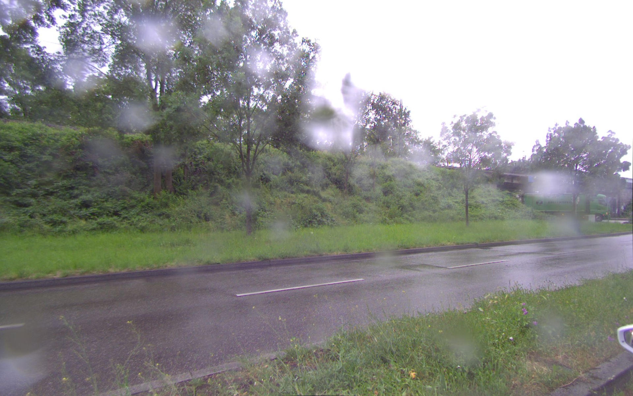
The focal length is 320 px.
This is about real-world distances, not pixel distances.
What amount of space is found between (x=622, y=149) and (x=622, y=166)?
1.88 meters

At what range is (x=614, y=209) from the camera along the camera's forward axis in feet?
221

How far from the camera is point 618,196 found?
67862 millimetres

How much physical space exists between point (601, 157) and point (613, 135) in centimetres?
455

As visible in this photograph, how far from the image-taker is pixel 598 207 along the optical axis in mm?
43972

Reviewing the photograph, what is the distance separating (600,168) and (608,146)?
3108 millimetres

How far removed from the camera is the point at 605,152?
26.1 metres

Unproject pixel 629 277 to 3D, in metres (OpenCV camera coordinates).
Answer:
(5.28, 1.26, 5.52)

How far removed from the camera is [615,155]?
26513 mm

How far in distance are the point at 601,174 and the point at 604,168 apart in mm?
894

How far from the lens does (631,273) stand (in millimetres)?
5844

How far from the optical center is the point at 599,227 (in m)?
22.7

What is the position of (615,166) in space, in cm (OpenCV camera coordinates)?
(2341, -256, 2564)

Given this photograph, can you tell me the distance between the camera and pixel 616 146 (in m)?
26.3

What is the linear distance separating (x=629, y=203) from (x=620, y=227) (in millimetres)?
61030

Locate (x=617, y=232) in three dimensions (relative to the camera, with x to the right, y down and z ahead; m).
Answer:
(21.49, 2.25, 23.39)

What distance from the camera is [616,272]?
21.0 feet

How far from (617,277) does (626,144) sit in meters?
28.5
